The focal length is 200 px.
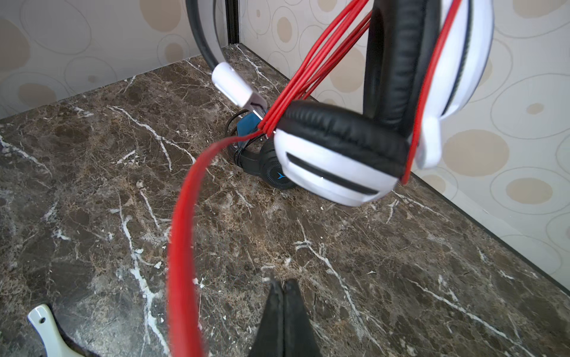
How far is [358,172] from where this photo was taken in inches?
4.78

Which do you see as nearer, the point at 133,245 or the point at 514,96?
the point at 133,245

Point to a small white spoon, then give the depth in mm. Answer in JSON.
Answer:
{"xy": [46, 327], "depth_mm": 253}

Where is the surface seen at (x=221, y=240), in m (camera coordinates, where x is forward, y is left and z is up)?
(0.345, 0.110, -0.103)

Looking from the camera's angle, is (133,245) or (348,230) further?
(348,230)

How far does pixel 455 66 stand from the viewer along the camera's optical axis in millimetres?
107

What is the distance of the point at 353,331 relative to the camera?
0.305 m

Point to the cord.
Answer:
(184, 235)

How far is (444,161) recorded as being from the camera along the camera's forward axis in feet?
1.540

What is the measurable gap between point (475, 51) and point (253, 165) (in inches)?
12.44

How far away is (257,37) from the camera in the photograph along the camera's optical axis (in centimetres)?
66.1

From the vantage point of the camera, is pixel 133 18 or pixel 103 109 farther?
pixel 133 18

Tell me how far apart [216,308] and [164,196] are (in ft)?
0.670

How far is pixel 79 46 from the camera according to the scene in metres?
0.465

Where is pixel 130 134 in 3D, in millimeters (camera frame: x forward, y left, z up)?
(427, 329, 83)

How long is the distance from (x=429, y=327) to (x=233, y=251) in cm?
34.2

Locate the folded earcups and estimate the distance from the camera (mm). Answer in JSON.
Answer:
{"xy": [333, 173], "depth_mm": 125}

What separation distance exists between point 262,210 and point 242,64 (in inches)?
18.34

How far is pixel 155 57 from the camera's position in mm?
592

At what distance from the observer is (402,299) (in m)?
0.341
